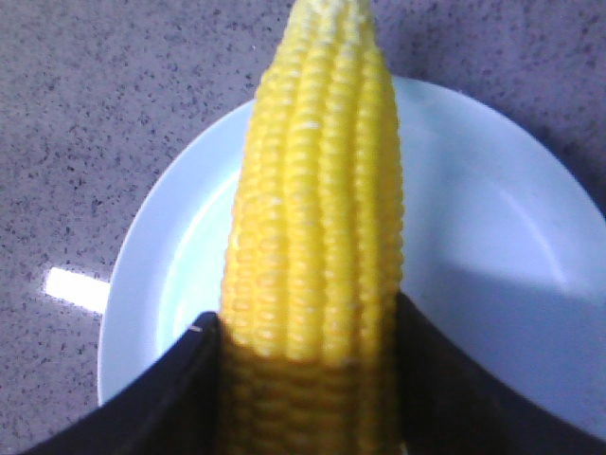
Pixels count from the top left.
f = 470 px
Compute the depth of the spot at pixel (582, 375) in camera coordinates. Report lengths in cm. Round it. 12 centimetres.
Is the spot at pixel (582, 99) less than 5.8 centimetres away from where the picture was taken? No.
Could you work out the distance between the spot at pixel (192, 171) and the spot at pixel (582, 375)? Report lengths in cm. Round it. 15 centimetres.
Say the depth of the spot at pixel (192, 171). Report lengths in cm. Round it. 19 centimetres.
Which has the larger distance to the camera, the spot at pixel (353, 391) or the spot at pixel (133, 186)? The spot at pixel (133, 186).
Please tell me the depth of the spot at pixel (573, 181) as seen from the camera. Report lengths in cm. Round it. 12 centimetres.
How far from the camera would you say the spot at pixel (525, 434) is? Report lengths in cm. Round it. 6 centimetres.
